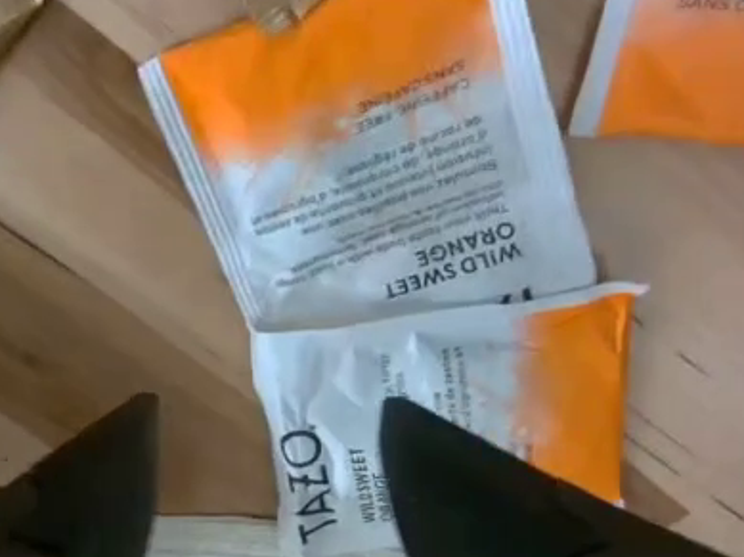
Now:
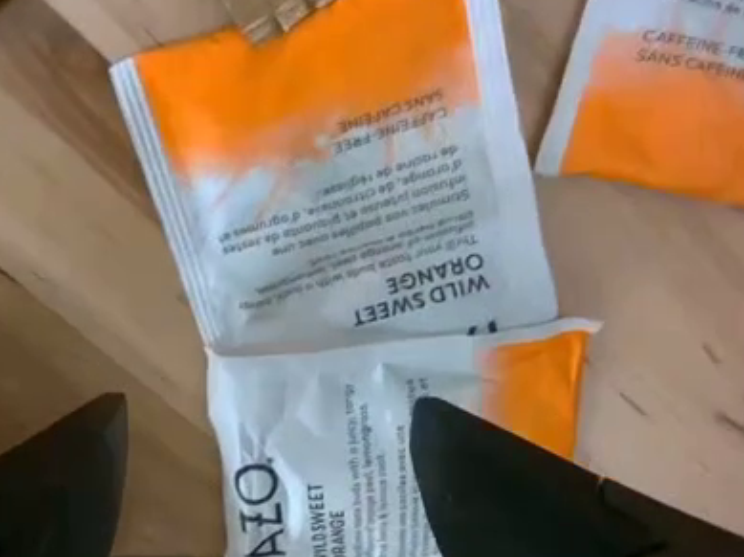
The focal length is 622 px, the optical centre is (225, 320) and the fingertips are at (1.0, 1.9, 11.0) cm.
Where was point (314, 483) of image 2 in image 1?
[355, 448]
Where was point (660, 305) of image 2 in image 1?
[718, 263]
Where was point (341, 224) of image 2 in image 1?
[367, 202]
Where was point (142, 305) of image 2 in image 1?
[186, 287]
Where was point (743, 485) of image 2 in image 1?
out of view
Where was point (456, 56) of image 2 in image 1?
[475, 25]
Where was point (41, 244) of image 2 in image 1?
[92, 237]
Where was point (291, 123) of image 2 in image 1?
[312, 107]
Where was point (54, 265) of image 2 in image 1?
[106, 255]
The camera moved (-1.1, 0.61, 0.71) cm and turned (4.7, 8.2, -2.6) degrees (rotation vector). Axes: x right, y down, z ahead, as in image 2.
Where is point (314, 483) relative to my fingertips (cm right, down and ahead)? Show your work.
Same point in image 1: (355, 448)
Lens distortion: small
Corrected for the turn = (355, 448) rotated by (-4.7, -8.2, 2.6) degrees = (259, 503)
Parallax in x = 259 - 314 = -55 px
Pixels from centre = 259 - 225 = 34 px
Depth = (focal length * move right - pixels from centre * move ahead) / parallax = (622 * (-1.1) - 34 * 0.71) / (-55) = (-684.2 - 24.14) / (-55) = -708.34 / (-55) = 12.9 cm
Right of the camera = (x - centre x) * depth / focal length = (314 - 225) * 12.9 / 622 = 1.8 cm
Down from the camera = (y - centre y) * depth / focal length = (483 - 320) * 12.9 / 622 = 3.4 cm
Offset = (right, down, depth) - fingertips = (1.8, 3.4, 12.9) - (1.0, 1.9, 11.0) = (0.8, 1.5, 1.9) cm
Is that point where the fingertips would close? no
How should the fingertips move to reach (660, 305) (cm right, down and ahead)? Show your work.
Same point in image 1: (718, 263)
Lens distortion: small
Corrected for the turn = (718, 263) rotated by (-4.7, -8.2, 2.6) degrees = (587, 336)
Parallax in x = 587 - 660 = -73 px
Pixels from centre = 587 - 225 = 362 px
Depth = (focal length * move right - pixels from centre * move ahead) / parallax = (622 * (-1.1) - 362 * 0.71) / (-73) = (-684.2 - 257.02) / (-73) = -941.22 / (-73) = 12.9 cm
Right of the camera = (x - centre x) * depth / focal length = (660 - 225) * 12.9 / 622 = 9.0 cm
Down from the camera = (y - centre y) * depth / focal length = (305 - 320) * 12.9 / 622 = -0.3 cm
Offset = (right, down, depth) - fingertips = (9.0, -0.3, 12.9) - (1.0, 1.9, 11.0) = (8.0, -2.2, 1.9) cm
Is that point where the fingertips would close? no
